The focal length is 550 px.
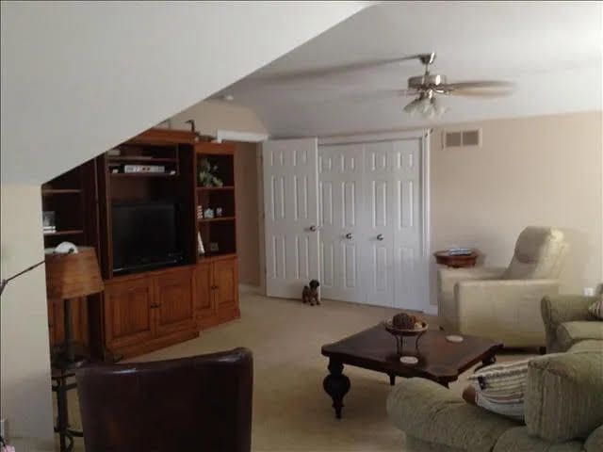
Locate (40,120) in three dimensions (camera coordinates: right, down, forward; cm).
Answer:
(-96, -39, 202)

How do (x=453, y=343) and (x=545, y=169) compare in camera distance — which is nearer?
(x=453, y=343)

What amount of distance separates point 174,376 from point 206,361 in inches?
5.0

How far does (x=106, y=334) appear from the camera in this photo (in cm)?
438

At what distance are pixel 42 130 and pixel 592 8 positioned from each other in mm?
2928

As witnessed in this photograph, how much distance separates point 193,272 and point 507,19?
3.36 metres

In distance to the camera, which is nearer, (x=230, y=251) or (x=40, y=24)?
(x=40, y=24)

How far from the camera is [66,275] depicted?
8.81 feet

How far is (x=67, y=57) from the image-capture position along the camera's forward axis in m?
1.77

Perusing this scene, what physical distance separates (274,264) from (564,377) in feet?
17.7

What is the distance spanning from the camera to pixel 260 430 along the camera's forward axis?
10.5ft

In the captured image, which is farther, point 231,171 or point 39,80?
point 231,171

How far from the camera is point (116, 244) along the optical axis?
4.59 m

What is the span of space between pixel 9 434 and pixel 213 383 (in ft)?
3.75

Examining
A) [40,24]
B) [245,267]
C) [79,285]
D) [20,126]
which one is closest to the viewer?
[40,24]

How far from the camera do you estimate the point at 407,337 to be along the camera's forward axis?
3.55 meters

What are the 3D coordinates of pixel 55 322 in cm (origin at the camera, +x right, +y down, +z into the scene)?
(-184, 72, 407)

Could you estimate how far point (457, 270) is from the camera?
16.8ft

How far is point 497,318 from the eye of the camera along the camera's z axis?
447 centimetres

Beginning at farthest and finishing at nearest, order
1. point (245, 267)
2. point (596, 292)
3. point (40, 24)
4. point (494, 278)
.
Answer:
point (245, 267) → point (494, 278) → point (596, 292) → point (40, 24)

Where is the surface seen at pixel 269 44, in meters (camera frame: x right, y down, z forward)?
(-0.13, -0.76, 2.28)

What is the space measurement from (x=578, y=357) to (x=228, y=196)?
173 inches

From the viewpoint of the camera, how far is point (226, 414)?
6.88 ft
